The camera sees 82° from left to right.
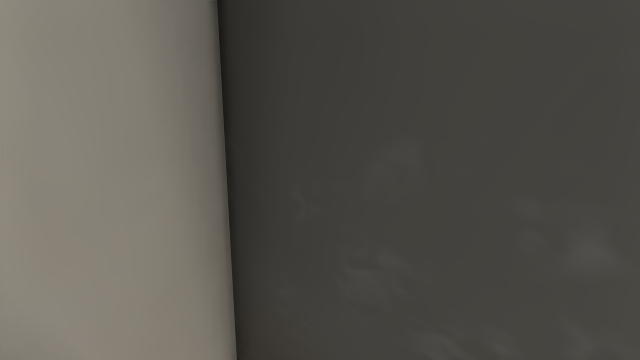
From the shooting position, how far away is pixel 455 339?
20.7 cm

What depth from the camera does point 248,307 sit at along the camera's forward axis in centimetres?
38.7

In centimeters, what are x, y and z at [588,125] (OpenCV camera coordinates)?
(7.9, -1.6, 10.8)

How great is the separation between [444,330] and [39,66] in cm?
22.0

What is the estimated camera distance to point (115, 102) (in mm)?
148

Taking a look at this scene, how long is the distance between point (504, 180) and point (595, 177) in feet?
0.087

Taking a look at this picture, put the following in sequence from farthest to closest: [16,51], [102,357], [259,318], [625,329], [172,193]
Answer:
[259,318]
[102,357]
[172,193]
[625,329]
[16,51]

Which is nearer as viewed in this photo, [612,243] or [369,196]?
[612,243]

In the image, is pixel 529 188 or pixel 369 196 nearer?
pixel 529 188

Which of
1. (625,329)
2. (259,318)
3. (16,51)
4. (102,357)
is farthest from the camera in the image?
(259,318)

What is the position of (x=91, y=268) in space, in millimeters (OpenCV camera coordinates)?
(-116, 45, 187)

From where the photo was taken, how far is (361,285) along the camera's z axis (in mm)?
232

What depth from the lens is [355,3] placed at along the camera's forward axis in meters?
0.128

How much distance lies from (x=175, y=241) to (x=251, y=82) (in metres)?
0.122

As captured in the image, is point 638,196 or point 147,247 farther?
point 147,247

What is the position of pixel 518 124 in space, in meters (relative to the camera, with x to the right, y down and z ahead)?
(0.064, -0.018, 0.119)

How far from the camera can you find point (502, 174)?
0.435 feet

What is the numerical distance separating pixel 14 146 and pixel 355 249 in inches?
6.31

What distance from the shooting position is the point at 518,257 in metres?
0.150

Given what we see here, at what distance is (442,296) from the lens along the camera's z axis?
192 millimetres

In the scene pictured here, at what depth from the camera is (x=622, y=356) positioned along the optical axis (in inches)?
5.82

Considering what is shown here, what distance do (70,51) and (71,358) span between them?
0.181 m

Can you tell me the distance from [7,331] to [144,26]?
0.146 m
